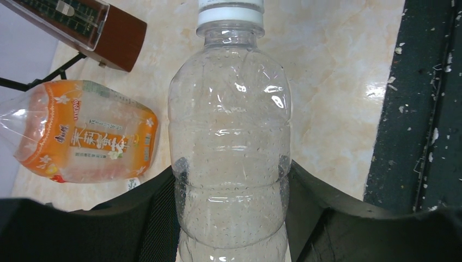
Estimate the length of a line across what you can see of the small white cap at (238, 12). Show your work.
True size ≈ 2.7 cm
Opposite edges: (199, 12), (263, 13)
Apparent size = √((263 - 199)² + (13 - 12)²) = 64 px
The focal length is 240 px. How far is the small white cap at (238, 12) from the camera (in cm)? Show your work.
Depth = focal length × true size / apparent size = 240 × 2.7 / 64 = 10.1 cm
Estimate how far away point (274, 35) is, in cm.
28.7
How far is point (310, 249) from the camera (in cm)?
8.8
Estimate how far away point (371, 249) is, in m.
0.06
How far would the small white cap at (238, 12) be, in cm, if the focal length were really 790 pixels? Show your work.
Depth = focal length × true size / apparent size = 790 × 2.7 / 64 = 33.3 cm
